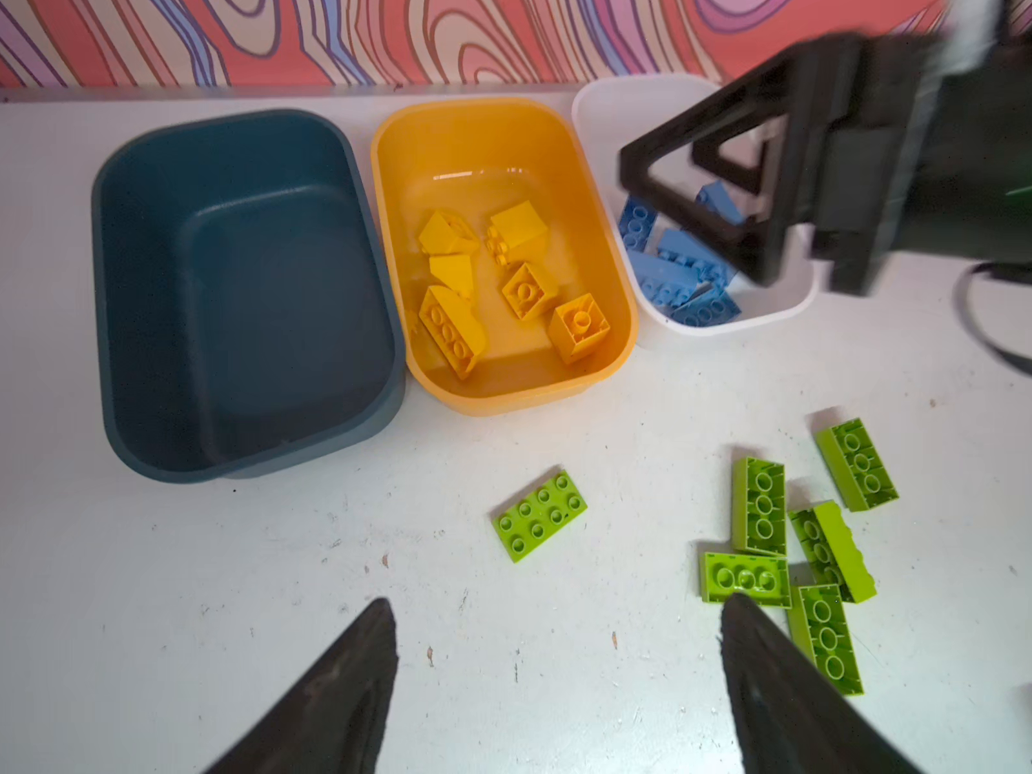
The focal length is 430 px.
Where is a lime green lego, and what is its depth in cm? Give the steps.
Pixel: (844, 444)
Edge pixels: (833, 477), (878, 456)
Size in the image = sqrt((878 - 833)^2 + (477 - 456)^2) = 50 px
Physical size: about 4.1 cm
Distance from the camera = focal length * physical size / size in the image = 430 * 4.1 / 50 = 35.3 cm
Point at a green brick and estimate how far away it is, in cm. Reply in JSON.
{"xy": [753, 576], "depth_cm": 31.3}
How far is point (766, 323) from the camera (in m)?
0.33
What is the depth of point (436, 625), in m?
0.29
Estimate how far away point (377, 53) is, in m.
0.44
